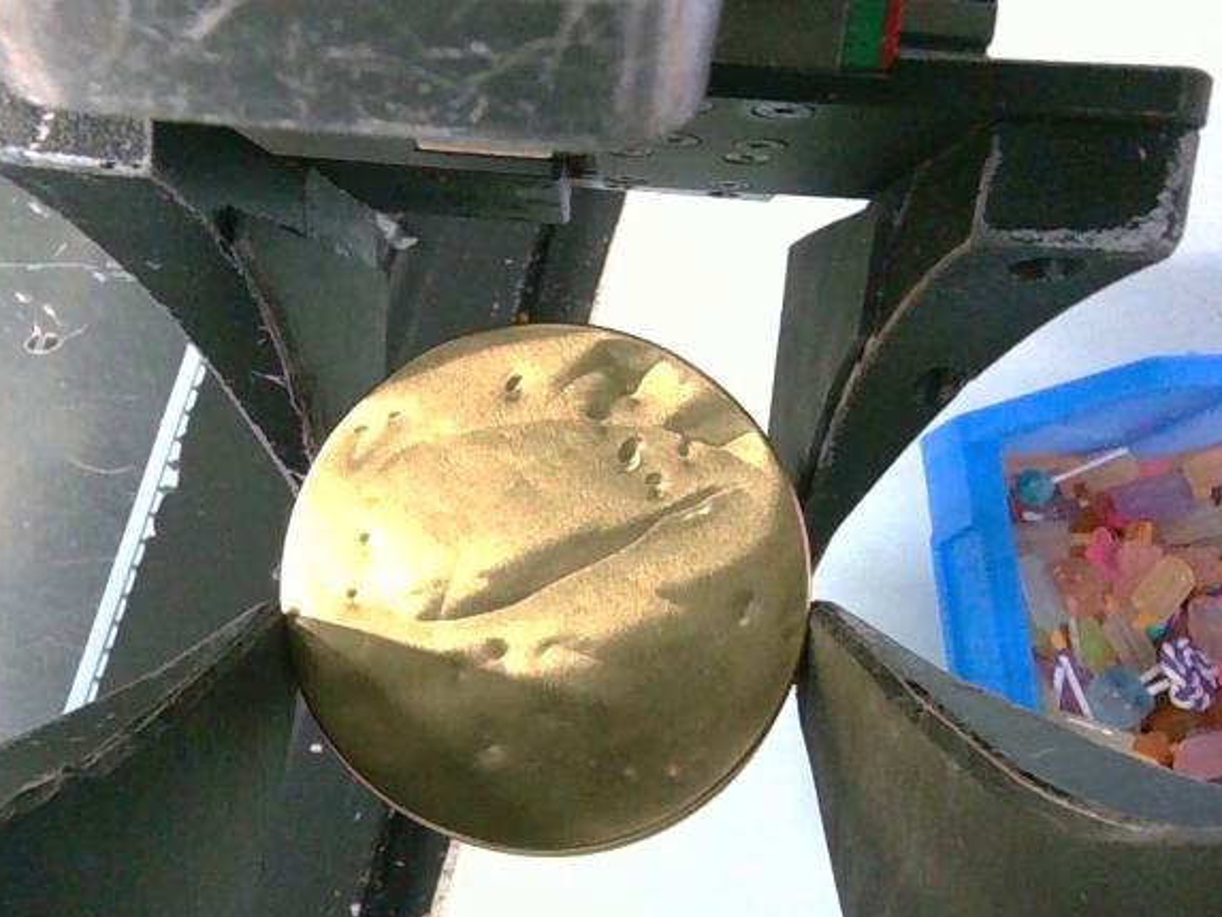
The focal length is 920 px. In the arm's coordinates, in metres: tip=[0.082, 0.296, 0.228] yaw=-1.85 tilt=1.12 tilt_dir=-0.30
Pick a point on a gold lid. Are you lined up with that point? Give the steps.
Gold lid: at (544, 596)
Where the gripper would land, going straight down: (544, 623)
Error right in the image: about -0.001 m
Error up in the image: about 0.002 m
Image right, in the arm's axes = (cos(yaw), sin(yaw)) = (cos(-1.85), sin(-1.85)) = (-0.276, -0.961)
Image up, in the arm's axes = (-sin(yaw), cos(yaw)) = (0.961, -0.276)
Move = error right * image right + error up * image up = -0.001 * (-0.276, -0.961) + 0.002 * (0.961, -0.276) = (0.002, 0.000) m
Target = tip + move = (0.082, 0.296) + (0.002, 0.000) = (0.084, 0.296) m
Distance to move = sqrt(0.002^2 + 0.000^2) = 0.002 m
Lined up (within 0.02 m)? 0.002 < 0.02, so yes
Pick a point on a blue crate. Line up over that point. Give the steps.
Blue crate: at (1171, 404)
Where the gripper would land, going straight down: (544, 623)
Error right in the image: about 0.214 m
Error up in the image: about 0.087 m
Image right, in the arm's axes = (cos(yaw), sin(yaw)) = (cos(-1.85), sin(-1.85)) = (-0.276, -0.961)
Image up, in the arm's axes = (-sin(yaw), cos(yaw)) = (0.961, -0.276)
Move = error right * image right + error up * image up = 0.214 * (-0.276, -0.961) + 0.087 * (0.961, -0.276) = (0.025, -0.230) m
Target = tip + move = (0.082, 0.296) + (0.025, -0.230) = (0.107, 0.066) m
Distance to move = sqrt(0.025^2 + (-0.230)^2) = 0.231 m
Lined up already (within 0.02 m)? 0.231 >= 0.02, so no
